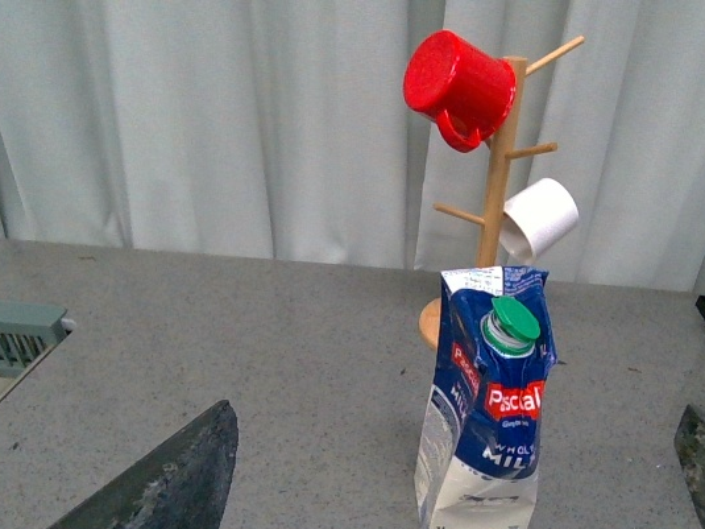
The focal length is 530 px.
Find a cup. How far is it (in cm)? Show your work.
Location: (459, 86)
Endpoints: (418, 47), (499, 123)
Apparent size = sqrt((499 - 418)**2 + (123 - 47)**2) = 111 px
Physical size ~ 9.3 cm
Distance = focal length * physical size / apparent size = 530 * 9.3 / 111 = 44.4 cm
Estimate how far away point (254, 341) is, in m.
0.583
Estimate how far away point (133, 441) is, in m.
0.453
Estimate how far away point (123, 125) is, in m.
0.655
